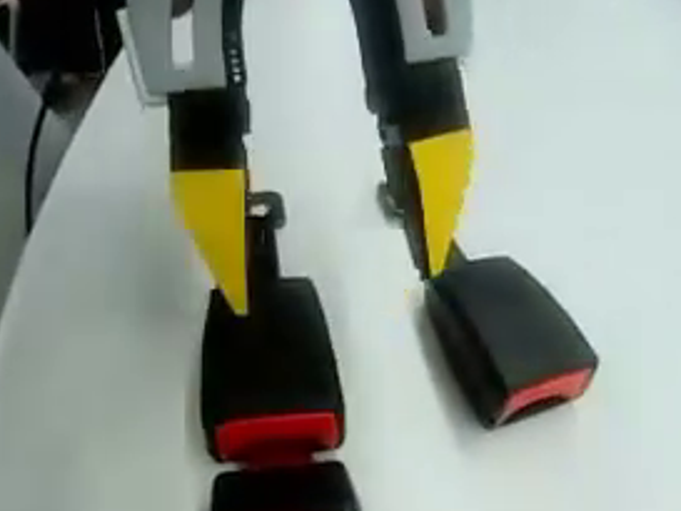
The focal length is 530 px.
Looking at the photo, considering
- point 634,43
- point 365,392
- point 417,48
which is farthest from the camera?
point 634,43

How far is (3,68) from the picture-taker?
0.972 ft

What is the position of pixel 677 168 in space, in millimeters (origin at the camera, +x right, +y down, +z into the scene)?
(274, -84, 372)

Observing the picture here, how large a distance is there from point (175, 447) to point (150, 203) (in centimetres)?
15.8

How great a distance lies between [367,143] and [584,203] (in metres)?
0.15

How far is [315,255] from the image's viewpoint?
0.891 ft

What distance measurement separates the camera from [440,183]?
0.537ft

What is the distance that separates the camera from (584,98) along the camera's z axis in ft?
1.40

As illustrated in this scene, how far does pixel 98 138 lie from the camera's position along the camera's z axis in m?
0.35

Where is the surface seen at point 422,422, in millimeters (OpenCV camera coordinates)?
(33, 67, 205)

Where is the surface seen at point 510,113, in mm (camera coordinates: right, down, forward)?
(130, -115, 390)

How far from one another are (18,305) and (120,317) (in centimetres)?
6.2

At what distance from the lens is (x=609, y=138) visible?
0.39 metres

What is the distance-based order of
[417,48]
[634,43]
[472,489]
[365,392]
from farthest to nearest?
[634,43] → [365,392] → [472,489] → [417,48]

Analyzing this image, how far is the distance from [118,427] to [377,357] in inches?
4.53

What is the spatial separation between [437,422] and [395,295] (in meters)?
0.07

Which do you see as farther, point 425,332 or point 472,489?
point 425,332

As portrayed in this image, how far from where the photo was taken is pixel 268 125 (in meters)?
0.36

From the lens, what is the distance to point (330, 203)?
0.30 m

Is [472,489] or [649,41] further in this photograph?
[649,41]

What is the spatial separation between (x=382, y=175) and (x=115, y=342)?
0.19 meters

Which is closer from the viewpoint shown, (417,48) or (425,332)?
(417,48)

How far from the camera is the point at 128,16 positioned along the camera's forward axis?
0.423 feet
